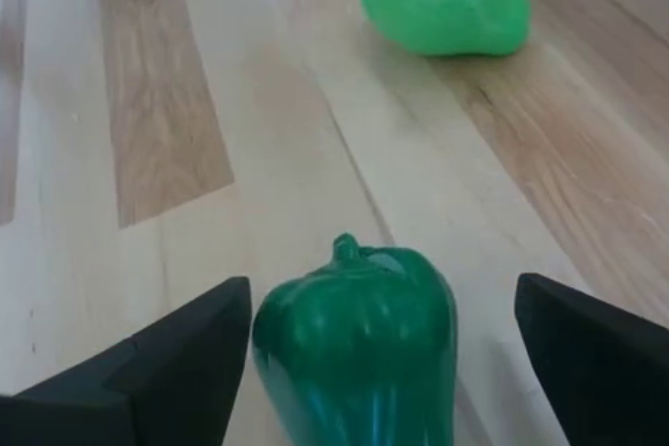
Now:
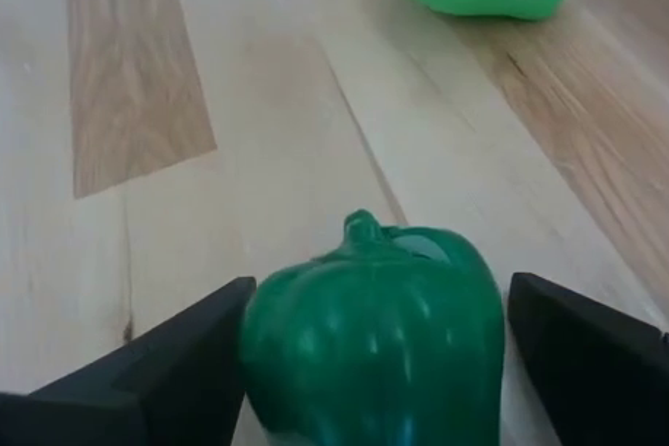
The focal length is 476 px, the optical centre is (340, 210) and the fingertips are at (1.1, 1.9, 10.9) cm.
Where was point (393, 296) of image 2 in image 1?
[363, 301]
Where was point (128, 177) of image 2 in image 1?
[163, 209]
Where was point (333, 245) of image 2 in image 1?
[324, 261]
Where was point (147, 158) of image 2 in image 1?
[177, 192]
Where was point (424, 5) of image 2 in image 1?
[405, 47]
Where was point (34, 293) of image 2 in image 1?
[91, 310]
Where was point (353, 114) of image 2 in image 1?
[347, 147]
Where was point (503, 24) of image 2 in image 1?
[476, 61]
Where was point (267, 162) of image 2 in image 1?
[276, 192]
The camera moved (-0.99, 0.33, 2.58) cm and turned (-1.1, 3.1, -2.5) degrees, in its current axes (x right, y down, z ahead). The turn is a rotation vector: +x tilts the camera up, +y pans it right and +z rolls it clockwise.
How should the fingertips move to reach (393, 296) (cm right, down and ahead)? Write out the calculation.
In image 1: (363, 301)
Lens distortion: small
With the camera's turn undone = (363, 301) rotated by (1.1, -3.1, 2.5) degrees = (333, 292)
Disparity in x = 333 - 393 = -60 px
Pixels from centre = 333 - 340 = -7 px
Depth = (focal length · move right - pixels from centre · move ahead) / disparity = (476 · (-0.99) - (-7) · 2.58) / (-60) = (-471.24 - (-18.06)) / (-60) = -453.18 / (-60) = 7.6 cm
Right of the camera = (x - centre x) · depth / focal length = (393 - 340) · 7.6 / 476 = 0.8 cm
Down from the camera = (y - centre y) · depth / focal length = (296 - 210) · 7.6 / 476 = 1.4 cm
Offset = (right, down, depth) - fingertips = (0.8, 1.4, 7.6) - (1.1, 1.9, 10.9) = (-0.3, -0.5, -3.3) cm
Would the fingertips close on that exact spot? maybe
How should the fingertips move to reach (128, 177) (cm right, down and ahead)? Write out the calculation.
In image 1: (163, 209)
Lens distortion: small, but the shift is too small to rely on once the turn is undone
Depth ≈ 14.7 cm
Right of the camera = (x - centre x) · depth / focal length = (128 - 340) · 14.7 / 476 = -6.5 cm
Down from the camera = (y - centre y) · depth / focal length = (177 - 210) · 14.7 / 476 = -1.0 cm
Offset = (right, down, depth) - fingertips = (-6.5, -1.0, 14.7) - (1.1, 1.9, 10.9) = (-7.6, -2.9, 3.8) cm
Would the fingertips close on that exact spot? no
